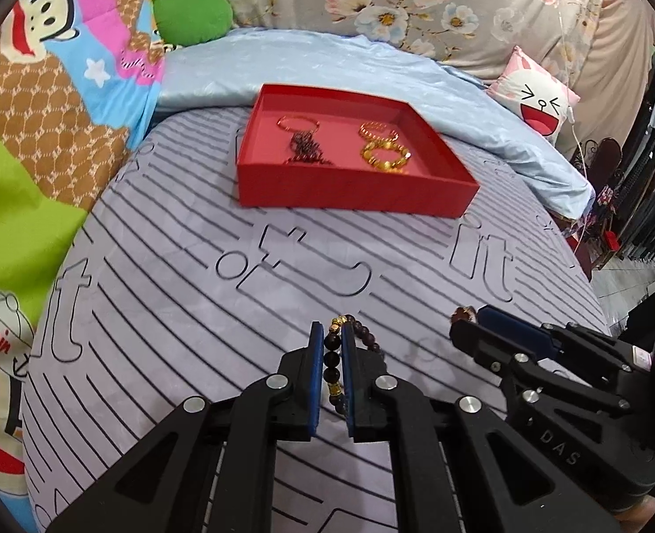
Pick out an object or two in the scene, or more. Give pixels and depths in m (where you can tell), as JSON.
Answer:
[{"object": "light blue blanket", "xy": [331, 65], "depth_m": 0.505}, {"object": "red tray", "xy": [358, 193], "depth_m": 0.239}, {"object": "pink face pillow", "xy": [539, 100], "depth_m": 0.686}, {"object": "dark bead bracelet", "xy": [331, 361]}, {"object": "dark chain", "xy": [305, 149]}]

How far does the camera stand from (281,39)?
0.697 meters

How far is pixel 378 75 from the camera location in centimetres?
52.4

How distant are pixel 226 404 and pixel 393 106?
457mm

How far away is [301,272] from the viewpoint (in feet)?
0.679

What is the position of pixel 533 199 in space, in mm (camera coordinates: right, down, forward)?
(372, -118, 377)

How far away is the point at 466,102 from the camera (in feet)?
1.925

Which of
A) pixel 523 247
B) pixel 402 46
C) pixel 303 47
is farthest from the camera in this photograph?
pixel 402 46

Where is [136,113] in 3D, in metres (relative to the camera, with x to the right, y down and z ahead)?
(-0.290, -0.227, 0.286)

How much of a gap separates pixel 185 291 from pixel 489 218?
341mm

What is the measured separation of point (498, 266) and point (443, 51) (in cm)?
117.2

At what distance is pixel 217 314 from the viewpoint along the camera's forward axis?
0.175 m

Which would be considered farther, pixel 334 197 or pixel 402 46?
pixel 402 46

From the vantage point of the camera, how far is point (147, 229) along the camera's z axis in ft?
0.668

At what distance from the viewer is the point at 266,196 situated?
22.9 centimetres

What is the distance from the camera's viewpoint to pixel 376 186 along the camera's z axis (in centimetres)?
23.3

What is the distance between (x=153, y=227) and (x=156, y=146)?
15.9 centimetres
